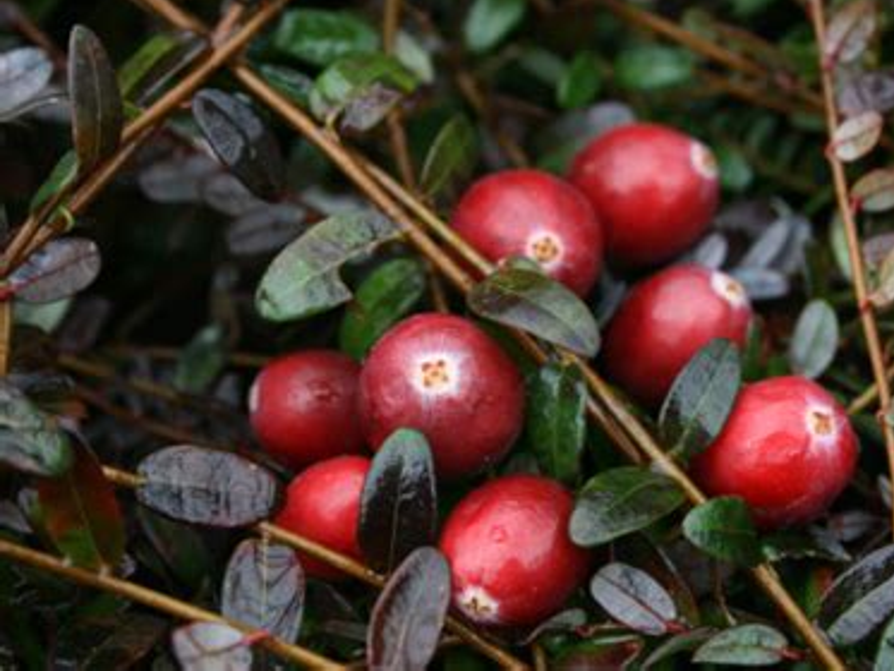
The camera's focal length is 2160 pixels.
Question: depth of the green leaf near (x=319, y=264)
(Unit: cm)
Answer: Roughly 21.3 cm

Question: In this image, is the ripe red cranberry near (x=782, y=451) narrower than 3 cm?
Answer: Yes

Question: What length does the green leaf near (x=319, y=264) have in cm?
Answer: Roughly 1.5 cm

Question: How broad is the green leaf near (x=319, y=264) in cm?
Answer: Roughly 0.8 cm

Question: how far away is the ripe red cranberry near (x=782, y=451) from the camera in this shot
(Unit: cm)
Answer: Roughly 21.3 cm

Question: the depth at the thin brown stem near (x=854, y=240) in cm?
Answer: Roughly 22.7 cm

